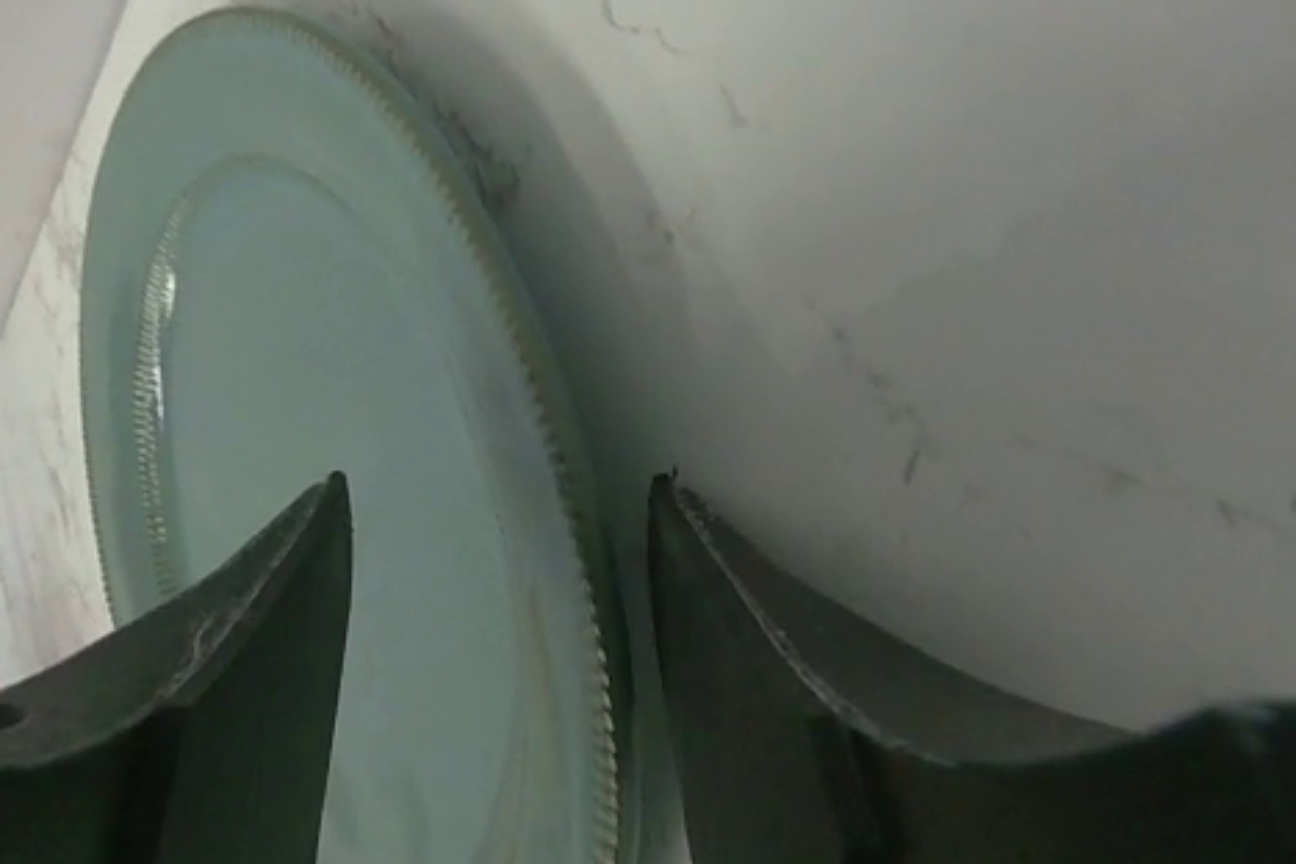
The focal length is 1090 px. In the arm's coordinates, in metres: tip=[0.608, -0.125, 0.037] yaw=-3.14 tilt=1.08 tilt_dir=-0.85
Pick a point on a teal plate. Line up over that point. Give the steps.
Teal plate: at (308, 306)
Where the gripper would land: (528, 502)
Error right in the picture ≈ -0.080 m
Error up in the picture ≈ 0.021 m
Picture right, in the arm's axes = (cos(yaw), sin(yaw)) = (cos(-3.14), sin(-3.14)) = (-1.000, -0.002)
Picture up, in the arm's axes = (-sin(yaw), cos(yaw)) = (0.002, -1.000)
Move = error right × picture right + error up × picture up = -0.080 × (-1.000, -0.002) + 0.021 × (0.002, -1.000) = (0.080, -0.021) m
Target = tip + move = (0.608, -0.125) + (0.080, -0.021) = (0.688, -0.146) m
Distance to move = √(0.080² + (-0.021)²) = 0.083 m
Lined up before the move (within 0.02 m)? 0.083 ≥ 0.02, so no
